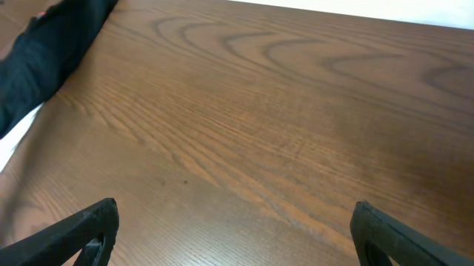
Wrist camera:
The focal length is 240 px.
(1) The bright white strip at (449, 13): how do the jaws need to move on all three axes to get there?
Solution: 29.6 cm to the right / 8.3 cm up / 29.9 cm forward
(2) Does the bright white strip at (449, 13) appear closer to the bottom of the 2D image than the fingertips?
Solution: no
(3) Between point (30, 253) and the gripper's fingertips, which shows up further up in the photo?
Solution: the gripper's fingertips
